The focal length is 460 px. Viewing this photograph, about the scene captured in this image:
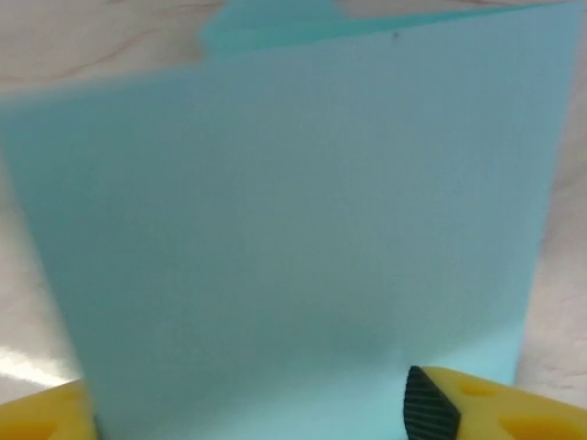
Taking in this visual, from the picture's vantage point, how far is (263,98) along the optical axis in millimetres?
69

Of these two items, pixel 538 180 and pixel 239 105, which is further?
pixel 538 180

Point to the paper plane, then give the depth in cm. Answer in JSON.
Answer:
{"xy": [298, 228], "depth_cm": 8.0}

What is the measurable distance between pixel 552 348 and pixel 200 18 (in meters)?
0.13

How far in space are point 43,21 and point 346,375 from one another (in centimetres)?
9.9

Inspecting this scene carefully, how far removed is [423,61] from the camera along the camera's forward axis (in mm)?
84

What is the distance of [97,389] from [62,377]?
0.07m

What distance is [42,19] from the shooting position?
9.2cm

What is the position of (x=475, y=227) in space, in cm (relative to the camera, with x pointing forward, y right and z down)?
(10.7, 4.1, 0.2)

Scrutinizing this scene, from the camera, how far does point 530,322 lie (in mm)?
129

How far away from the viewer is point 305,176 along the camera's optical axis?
0.255 feet

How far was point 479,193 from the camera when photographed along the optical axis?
10.3 cm

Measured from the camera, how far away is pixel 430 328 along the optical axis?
0.11m

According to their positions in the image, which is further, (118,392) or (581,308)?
(581,308)

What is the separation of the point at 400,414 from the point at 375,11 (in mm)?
95

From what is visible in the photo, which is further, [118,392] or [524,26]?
[524,26]

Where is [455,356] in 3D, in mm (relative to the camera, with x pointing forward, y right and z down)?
(119, 41, 35)

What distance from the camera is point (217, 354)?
0.08 metres
